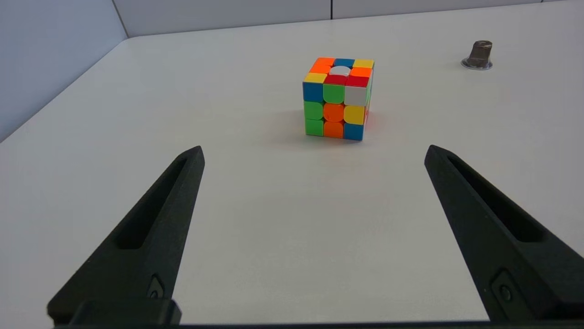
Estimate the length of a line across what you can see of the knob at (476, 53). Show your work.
Physical span ≈ 3.5 cm
Edges: (476, 41), (476, 69)
Span in pixels = 69 − 41 = 28 px
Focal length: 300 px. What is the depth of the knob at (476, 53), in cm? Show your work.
Depth = focal length × physical span / span in pixels = 300 × 3.5 / 28 = 37.5 cm
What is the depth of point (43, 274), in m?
0.197
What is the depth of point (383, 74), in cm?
38.3
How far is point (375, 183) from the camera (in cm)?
23.8
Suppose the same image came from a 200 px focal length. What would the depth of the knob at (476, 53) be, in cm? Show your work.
Depth = focal length × physical span / span in pixels = 200 × 3.5 / 28 = 25.0 cm
